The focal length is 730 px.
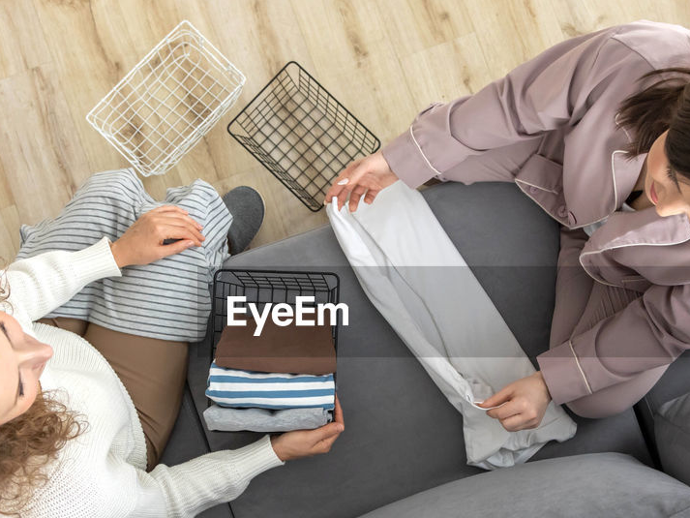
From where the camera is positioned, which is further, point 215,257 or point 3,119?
point 3,119

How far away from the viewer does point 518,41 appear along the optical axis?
6.01 feet

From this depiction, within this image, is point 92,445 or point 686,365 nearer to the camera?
point 92,445

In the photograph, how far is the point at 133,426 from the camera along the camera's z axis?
1.26 meters

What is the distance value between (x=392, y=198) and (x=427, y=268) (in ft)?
0.49

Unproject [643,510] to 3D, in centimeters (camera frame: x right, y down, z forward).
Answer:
(39, 33, 93)

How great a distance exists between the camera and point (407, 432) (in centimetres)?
132

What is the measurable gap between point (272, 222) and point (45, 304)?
0.65 m

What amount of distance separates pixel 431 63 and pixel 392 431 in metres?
0.96

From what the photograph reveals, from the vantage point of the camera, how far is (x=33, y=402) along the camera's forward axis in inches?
41.6

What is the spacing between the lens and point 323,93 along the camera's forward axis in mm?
1825

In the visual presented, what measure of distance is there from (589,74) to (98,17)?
1.25m

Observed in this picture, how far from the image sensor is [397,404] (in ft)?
4.36

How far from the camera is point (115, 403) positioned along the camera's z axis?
1.21 meters

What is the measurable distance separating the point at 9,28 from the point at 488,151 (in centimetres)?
126

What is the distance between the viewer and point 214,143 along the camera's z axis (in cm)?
182

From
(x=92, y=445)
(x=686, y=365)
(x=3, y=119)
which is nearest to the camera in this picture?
(x=92, y=445)

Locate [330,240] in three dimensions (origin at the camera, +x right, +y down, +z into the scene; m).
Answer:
(-0.03, -0.03, 1.40)

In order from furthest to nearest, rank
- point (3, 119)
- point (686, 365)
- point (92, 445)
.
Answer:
point (3, 119)
point (686, 365)
point (92, 445)

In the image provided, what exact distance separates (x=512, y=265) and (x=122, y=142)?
3.34 ft

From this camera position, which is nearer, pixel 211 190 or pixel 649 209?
pixel 649 209

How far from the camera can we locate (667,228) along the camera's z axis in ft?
3.66

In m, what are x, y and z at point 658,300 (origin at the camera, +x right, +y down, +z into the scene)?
(0.52, 0.07, 1.18)
